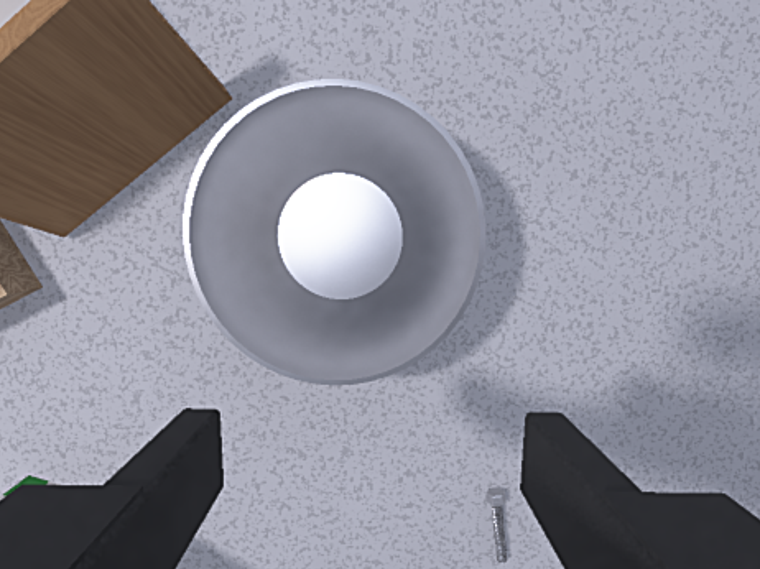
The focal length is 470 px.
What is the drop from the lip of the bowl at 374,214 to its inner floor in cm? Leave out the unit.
4.7
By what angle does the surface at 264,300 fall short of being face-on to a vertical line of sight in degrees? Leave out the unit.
52
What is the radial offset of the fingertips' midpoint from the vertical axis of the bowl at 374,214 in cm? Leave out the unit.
4.7
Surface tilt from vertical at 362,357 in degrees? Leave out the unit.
23
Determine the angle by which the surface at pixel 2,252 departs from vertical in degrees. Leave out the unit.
0
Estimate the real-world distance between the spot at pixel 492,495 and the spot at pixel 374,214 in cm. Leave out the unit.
16.6
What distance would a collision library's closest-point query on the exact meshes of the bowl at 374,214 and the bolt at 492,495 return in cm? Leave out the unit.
10.7
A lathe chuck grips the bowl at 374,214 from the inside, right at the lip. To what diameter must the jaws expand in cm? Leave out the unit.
11.9
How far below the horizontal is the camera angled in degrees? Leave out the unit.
82
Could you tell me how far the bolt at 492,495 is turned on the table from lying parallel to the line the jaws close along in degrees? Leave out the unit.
82
